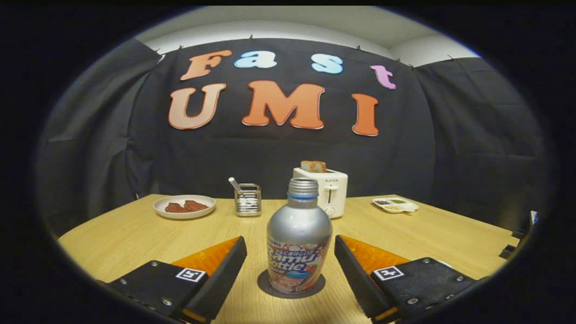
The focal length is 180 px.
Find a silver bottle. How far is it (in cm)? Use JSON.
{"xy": [298, 241], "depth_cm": 15.3}
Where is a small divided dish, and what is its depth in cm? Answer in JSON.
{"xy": [395, 205], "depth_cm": 55.0}
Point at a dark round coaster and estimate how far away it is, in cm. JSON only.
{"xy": [265, 285], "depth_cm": 20.5}
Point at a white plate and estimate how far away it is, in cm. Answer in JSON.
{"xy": [184, 206], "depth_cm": 50.9}
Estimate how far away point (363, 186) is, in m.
0.788
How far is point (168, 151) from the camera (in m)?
0.719
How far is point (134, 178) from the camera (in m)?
0.693
